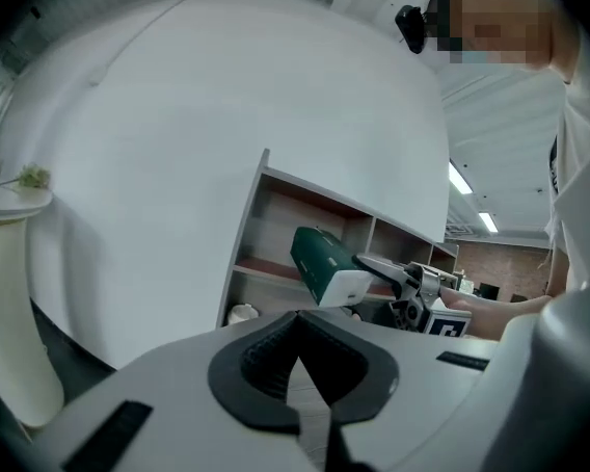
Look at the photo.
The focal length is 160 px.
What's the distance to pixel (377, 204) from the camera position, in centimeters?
approx. 54.6 cm
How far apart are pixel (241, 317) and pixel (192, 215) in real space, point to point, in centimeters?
approx. 31.1 cm
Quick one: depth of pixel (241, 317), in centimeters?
approx. 36.7 cm
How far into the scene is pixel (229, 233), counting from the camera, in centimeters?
approx. 42.8 cm
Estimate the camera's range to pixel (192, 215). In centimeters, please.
approx. 39.5 cm
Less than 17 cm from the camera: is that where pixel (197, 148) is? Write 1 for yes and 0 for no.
0
